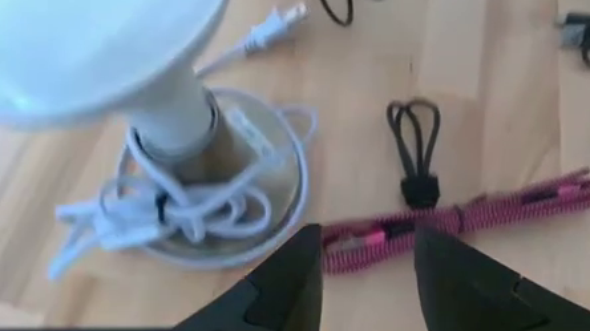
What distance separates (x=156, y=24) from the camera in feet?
0.370

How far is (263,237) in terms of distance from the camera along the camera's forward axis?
0.805ft

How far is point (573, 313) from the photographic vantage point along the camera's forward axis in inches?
2.31

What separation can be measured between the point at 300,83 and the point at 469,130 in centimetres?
11.9

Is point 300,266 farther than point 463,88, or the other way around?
point 463,88

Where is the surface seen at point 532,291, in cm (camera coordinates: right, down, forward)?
(3.9, 2.1, 6.6)

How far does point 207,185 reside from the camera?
0.710 feet

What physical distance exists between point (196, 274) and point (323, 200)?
87mm

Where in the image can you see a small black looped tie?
(416, 146)

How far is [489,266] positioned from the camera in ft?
0.252

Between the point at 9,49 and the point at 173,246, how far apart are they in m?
0.155

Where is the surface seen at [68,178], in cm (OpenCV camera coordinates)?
(-15.0, 0.9, 29.8)

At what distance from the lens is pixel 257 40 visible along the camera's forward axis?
310 mm

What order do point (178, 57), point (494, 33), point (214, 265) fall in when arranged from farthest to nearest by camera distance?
point (494, 33) → point (214, 265) → point (178, 57)

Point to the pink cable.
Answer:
(476, 210)

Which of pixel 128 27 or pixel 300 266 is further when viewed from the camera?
pixel 128 27

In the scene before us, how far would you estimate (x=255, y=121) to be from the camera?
10.88 inches

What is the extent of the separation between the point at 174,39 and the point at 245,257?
155mm

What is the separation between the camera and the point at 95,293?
0.260 metres
